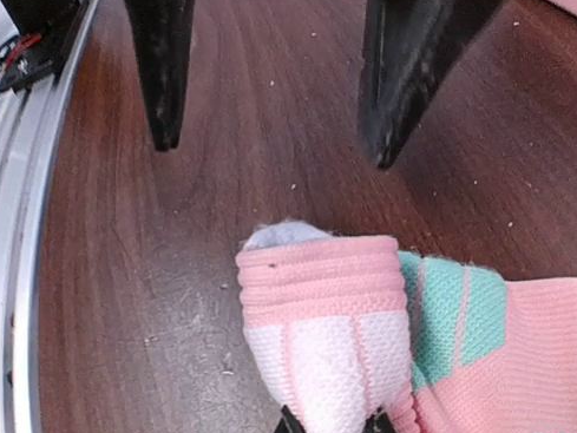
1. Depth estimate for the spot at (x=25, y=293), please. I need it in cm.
Looking through the camera, the spot at (x=25, y=293) is about 15.7 centimeters away.
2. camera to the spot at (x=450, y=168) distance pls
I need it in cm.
The z-distance from the camera to the spot at (x=450, y=168) is 15.0 centimeters.
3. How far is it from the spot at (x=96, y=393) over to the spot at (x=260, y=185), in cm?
The distance from the spot at (x=96, y=393) to the spot at (x=260, y=185) is 10.5 centimeters.
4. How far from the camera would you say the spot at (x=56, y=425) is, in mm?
From where the picture was taken, the spot at (x=56, y=425) is about 123 millimeters away.
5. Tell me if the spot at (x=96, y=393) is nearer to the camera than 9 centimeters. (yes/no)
no
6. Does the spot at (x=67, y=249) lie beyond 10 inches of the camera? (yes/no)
no
